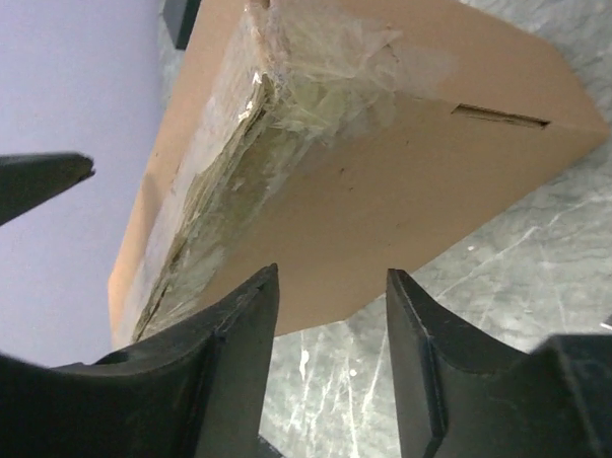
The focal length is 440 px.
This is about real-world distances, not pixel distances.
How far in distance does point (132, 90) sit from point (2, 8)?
0.722ft

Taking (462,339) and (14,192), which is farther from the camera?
(14,192)

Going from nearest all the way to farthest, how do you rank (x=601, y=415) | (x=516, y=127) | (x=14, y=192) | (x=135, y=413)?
1. (x=601, y=415)
2. (x=135, y=413)
3. (x=516, y=127)
4. (x=14, y=192)

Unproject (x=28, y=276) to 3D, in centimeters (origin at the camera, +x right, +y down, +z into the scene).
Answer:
(-46.0, 7.8, 78.4)

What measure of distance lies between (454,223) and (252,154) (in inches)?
6.05

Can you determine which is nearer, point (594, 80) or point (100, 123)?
point (594, 80)

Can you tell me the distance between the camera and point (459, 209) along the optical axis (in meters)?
0.221

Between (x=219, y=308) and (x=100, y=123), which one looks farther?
(x=100, y=123)

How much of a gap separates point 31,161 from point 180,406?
0.535 feet

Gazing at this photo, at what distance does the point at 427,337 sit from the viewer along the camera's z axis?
8.3cm

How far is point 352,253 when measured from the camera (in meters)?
0.233

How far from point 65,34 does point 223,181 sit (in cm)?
85.5

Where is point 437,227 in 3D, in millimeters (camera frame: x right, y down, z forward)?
(73, -1, 238)

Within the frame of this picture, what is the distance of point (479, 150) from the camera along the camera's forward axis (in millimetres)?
166

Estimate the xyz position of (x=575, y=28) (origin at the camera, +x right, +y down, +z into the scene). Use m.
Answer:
(0.139, -0.103, 0.210)

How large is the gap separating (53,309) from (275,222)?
0.775 m

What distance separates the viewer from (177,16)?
675mm

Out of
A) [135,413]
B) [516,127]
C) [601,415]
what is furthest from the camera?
[516,127]

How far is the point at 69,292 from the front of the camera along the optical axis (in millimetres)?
816

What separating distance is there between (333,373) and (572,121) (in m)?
0.309

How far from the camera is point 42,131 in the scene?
795 millimetres

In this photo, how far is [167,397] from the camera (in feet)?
0.202

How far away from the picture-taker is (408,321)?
0.094 metres
